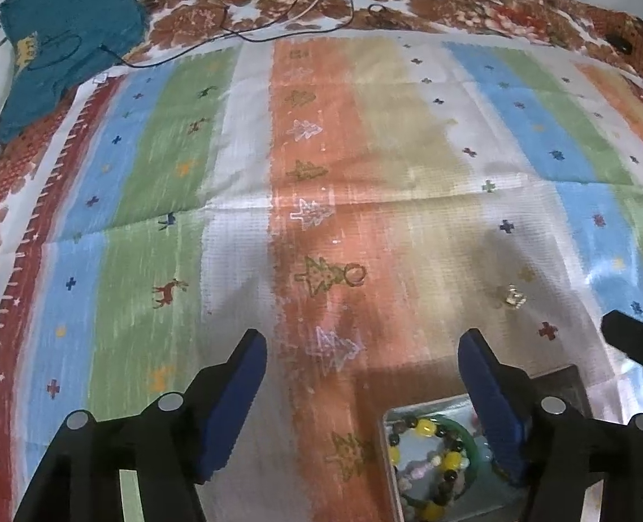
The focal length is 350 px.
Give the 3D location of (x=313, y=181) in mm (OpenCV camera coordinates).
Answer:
(-9, -81, 351)

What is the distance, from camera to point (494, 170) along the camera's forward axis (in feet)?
1.142

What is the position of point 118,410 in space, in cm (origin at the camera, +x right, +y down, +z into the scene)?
(-17.0, 12.3, 23.1)

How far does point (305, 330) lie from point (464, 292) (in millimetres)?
138

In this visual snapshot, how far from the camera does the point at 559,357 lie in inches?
9.27

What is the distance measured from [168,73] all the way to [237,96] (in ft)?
0.610

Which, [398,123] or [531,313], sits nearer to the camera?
[531,313]

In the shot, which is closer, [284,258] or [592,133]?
[284,258]

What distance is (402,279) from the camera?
29.1 centimetres

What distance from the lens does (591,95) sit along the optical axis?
0.464 m

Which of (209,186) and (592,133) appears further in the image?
(592,133)

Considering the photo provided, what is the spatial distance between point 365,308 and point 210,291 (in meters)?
0.132

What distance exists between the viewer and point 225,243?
31.2 cm

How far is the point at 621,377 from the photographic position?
0.696ft

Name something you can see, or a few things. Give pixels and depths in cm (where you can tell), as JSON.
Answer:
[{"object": "teal garment", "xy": [67, 35]}, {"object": "striped cloth", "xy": [299, 159], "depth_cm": 36.9}, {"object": "green bangle", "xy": [473, 447]}, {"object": "small ring", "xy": [353, 275]}]

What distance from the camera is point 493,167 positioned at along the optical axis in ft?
1.154

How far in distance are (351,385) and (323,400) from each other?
0.080 ft

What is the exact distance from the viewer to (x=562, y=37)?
0.577 meters
